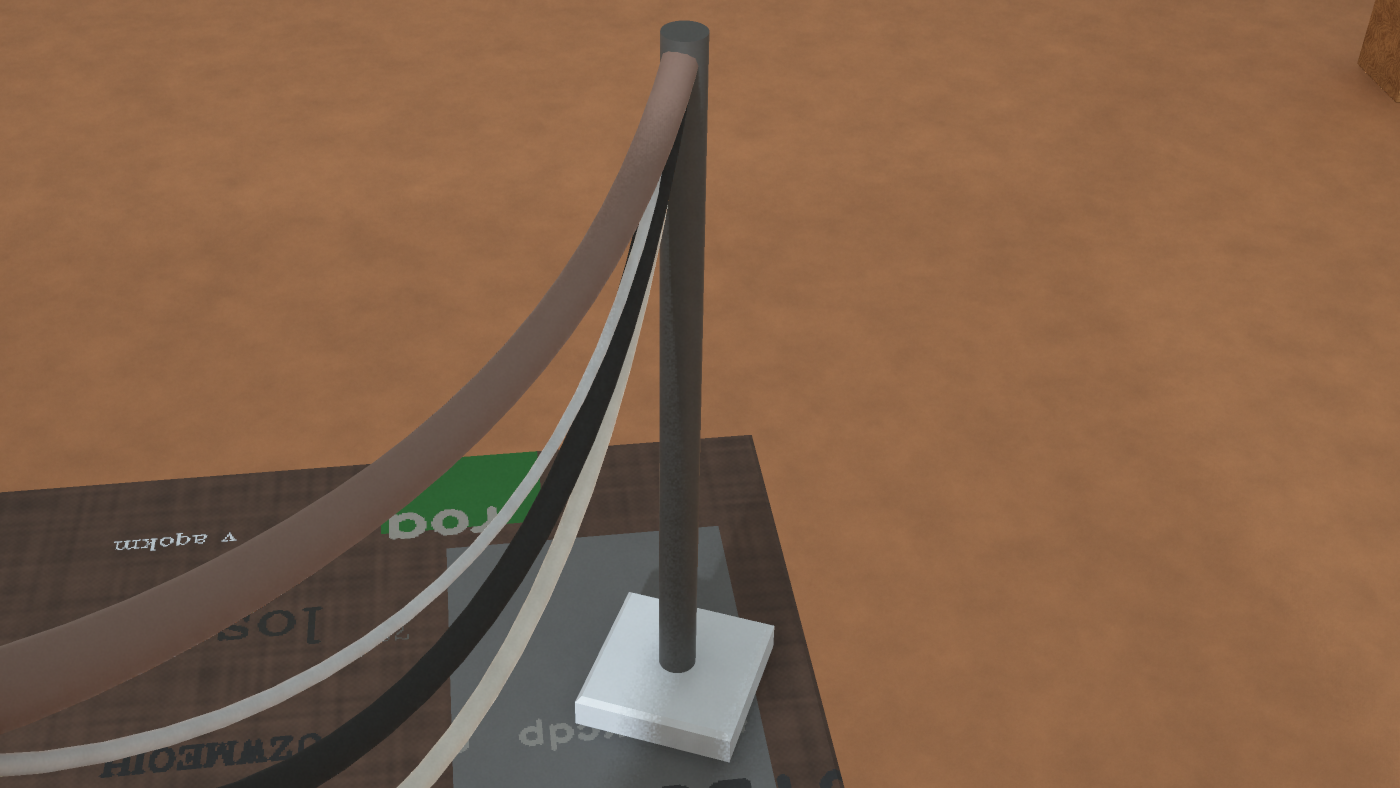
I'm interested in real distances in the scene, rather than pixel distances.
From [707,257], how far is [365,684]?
1402 mm

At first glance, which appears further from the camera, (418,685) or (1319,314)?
(1319,314)

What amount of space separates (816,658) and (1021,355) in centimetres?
52.7

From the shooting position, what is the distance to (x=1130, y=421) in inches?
68.52

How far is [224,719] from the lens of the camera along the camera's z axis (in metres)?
0.265

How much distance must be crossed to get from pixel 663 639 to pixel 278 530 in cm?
32.6

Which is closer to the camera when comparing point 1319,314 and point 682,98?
point 682,98

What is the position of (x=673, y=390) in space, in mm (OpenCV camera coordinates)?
(-8, -1, 517)

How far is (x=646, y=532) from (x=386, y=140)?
63.55 inches

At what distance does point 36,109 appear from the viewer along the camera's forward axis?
7.359 ft

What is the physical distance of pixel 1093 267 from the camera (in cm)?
197.5

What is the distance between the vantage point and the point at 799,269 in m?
1.961

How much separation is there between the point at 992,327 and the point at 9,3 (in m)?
1.613

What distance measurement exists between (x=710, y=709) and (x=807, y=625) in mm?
923

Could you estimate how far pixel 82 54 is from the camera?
237.6 centimetres

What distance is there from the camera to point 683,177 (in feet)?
1.540

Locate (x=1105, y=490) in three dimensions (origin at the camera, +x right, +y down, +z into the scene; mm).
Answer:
(408, 97, 1651)

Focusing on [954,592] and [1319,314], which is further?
[1319,314]

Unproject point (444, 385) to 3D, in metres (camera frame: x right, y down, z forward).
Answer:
(-0.275, -0.009, 1.770)

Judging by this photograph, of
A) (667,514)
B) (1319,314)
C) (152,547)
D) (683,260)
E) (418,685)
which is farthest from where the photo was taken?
(1319,314)

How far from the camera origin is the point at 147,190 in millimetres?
2079

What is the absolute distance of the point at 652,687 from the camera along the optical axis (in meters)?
0.590

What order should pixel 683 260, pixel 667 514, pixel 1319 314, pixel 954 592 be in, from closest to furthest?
pixel 683 260 < pixel 667 514 < pixel 954 592 < pixel 1319 314
